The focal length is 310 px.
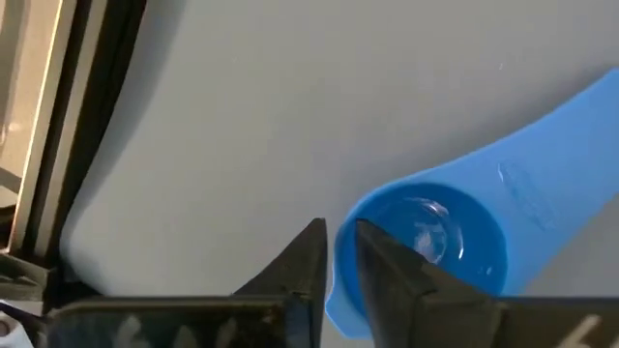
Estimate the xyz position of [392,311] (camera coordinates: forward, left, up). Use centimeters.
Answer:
(6.9, -1.8, -3.0)

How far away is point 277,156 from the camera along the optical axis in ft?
0.521

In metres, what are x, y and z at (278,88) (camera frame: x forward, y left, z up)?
(0.152, 0.017, 0.043)

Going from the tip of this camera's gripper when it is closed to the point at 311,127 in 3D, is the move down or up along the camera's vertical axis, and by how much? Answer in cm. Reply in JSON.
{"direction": "up", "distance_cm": 4.3}

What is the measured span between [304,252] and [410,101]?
3.78 inches

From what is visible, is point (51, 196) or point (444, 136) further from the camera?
point (51, 196)

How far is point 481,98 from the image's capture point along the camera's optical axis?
0.136m

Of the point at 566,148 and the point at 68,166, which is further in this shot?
the point at 68,166

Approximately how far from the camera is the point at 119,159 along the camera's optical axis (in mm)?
177

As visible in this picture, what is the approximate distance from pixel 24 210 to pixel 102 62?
0.100m

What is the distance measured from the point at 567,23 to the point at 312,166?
121 mm

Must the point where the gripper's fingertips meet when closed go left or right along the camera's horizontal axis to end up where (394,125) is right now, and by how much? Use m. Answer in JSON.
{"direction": "right", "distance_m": 0.028}

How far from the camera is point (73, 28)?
0.501ft

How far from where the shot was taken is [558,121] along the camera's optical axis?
0.116 metres

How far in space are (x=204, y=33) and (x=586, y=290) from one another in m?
0.220

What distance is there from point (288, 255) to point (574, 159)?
0.374 feet

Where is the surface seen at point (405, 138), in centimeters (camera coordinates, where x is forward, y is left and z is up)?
(14.6, -4.3, 1.8)

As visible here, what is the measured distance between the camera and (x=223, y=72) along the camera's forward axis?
15.5 cm

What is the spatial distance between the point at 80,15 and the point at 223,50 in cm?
7.3

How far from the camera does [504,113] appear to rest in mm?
136

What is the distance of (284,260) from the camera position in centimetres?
7.3

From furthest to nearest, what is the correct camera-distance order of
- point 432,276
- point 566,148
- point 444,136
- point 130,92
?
1. point 130,92
2. point 444,136
3. point 566,148
4. point 432,276

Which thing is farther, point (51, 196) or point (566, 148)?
point (51, 196)

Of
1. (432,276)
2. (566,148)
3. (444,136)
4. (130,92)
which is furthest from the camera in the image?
(130,92)

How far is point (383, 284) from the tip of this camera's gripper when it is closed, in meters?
0.036

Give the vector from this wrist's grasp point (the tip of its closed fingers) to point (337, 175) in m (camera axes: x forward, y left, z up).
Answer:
(0.046, -0.002, 0.020)

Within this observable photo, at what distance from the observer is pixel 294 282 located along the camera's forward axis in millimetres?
62
